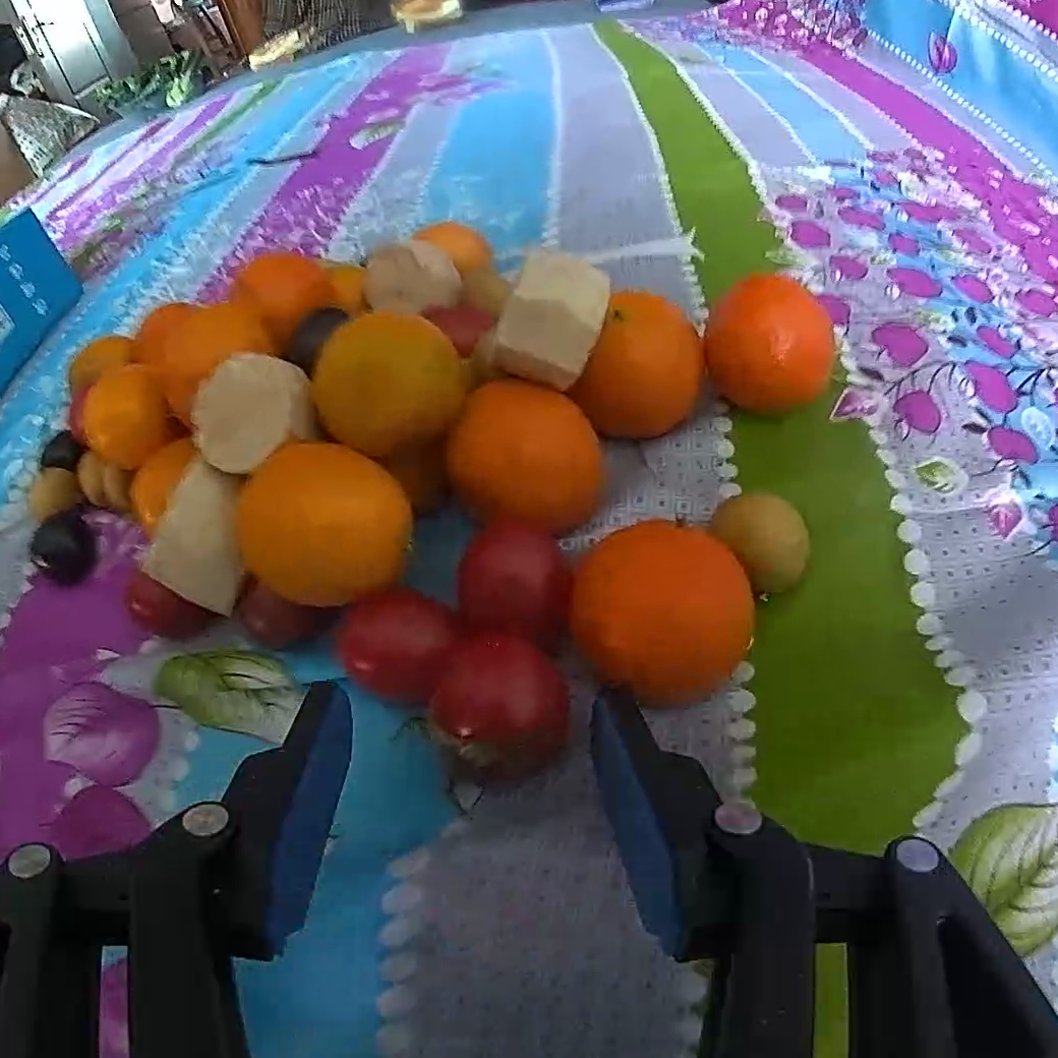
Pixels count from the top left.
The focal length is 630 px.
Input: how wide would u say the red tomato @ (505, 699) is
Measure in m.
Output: 0.027 metres
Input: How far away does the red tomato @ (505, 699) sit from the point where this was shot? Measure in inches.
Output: 4.5 inches
